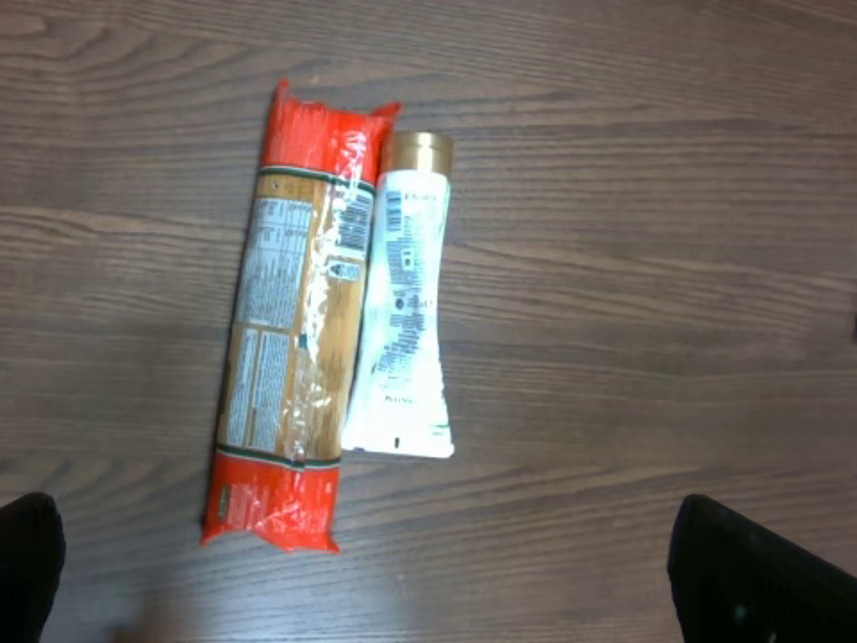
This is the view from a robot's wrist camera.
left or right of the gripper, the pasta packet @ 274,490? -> left
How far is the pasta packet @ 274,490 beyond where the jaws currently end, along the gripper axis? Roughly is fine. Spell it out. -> twenty-one centimetres
